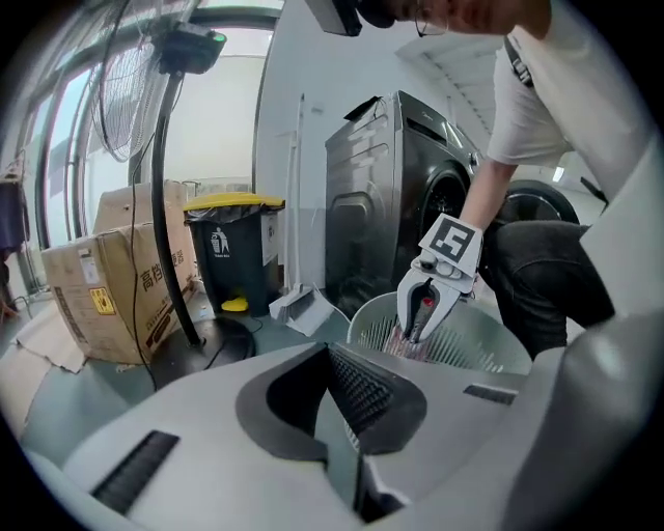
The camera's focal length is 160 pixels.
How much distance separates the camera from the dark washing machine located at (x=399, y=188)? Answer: 0.356 meters
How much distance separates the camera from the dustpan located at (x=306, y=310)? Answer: 0.751 meters
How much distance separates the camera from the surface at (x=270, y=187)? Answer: 0.826 meters
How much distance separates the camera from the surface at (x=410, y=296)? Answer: 0.243 meters
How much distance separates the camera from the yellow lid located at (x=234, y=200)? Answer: 0.479 meters
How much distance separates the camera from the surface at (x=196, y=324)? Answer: 0.525 meters
